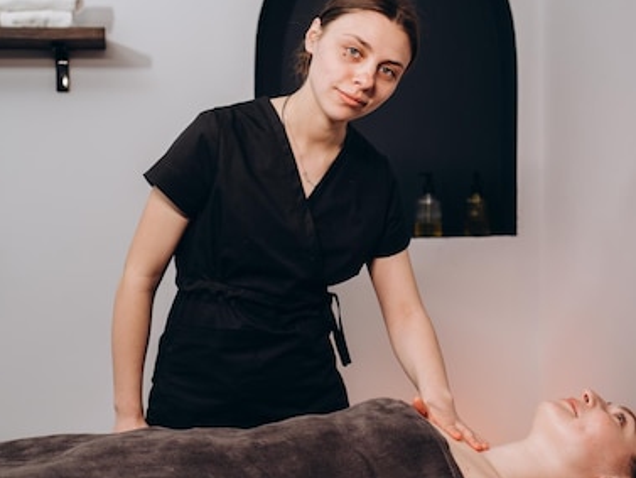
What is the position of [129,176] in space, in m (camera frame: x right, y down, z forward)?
(-0.53, -0.18, 2.44)

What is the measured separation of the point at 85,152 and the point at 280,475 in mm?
1409

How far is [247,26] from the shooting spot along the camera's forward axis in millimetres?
2462

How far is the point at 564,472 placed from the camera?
1525 mm

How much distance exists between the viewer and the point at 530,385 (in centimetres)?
269

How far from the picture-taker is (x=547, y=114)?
2606 millimetres

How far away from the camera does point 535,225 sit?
2.66 m

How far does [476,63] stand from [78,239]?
4.22 ft

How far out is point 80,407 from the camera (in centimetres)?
246

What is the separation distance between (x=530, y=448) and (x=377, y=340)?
1.03 metres

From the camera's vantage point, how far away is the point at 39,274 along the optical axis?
242 cm

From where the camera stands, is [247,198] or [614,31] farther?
[614,31]

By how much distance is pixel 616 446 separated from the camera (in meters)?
1.53

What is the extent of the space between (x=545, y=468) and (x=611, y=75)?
1.09 meters

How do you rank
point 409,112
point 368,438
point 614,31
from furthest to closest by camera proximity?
point 409,112 > point 614,31 > point 368,438

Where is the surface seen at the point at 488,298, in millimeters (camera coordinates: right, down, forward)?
(500, 173, 2631)

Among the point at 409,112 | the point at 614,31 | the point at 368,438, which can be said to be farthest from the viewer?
the point at 409,112

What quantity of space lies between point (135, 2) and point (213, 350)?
1161 millimetres

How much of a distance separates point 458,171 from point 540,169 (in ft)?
0.79

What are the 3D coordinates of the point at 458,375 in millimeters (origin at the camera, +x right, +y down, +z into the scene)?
(412, 404, 2642)

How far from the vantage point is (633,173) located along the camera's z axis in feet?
6.83

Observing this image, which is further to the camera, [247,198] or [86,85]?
[86,85]

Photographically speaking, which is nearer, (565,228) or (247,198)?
(247,198)
